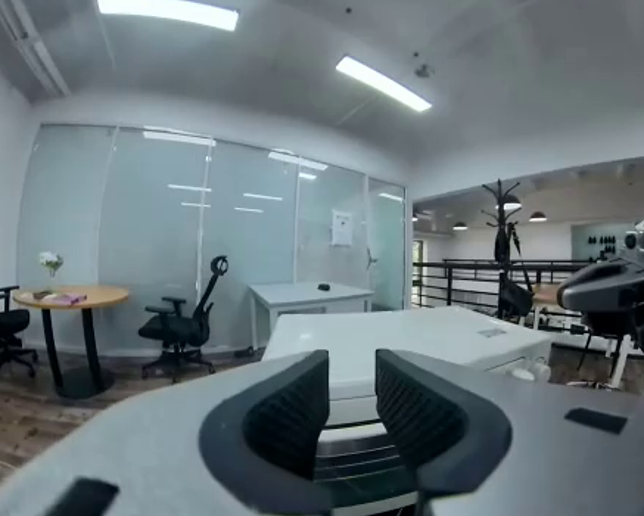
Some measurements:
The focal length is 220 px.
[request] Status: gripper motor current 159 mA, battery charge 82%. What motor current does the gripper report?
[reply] 159 mA
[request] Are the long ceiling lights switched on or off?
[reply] Switched on
[request] The spot at <397, 341> from the point at <453, 46>, distance (metres)?
[reply] 3.44 metres
[request] Is the spot at <397, 341> more than 0.2 metres from where the picture was taken?
[reply] Yes
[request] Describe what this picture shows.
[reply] A gripper's two black jaws are in the foreground of an office-like room with white tables, black swivel chairs, a round wooden table and a frosted glass partition.
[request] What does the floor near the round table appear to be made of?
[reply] The floor appears to be made of wood or wood-look planks.
